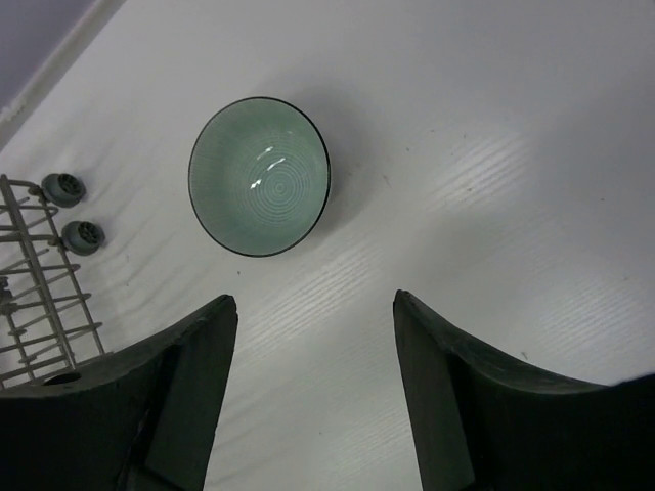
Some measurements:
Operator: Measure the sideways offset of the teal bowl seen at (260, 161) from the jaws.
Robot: Left 49 mm
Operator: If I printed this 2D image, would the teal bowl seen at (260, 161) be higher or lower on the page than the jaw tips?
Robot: Higher
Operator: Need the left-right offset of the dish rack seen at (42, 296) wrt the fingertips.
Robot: Left 276 mm
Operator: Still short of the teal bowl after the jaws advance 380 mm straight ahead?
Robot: No
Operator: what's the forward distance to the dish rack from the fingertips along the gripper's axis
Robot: Around 137 mm
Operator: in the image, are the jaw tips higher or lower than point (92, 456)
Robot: Higher
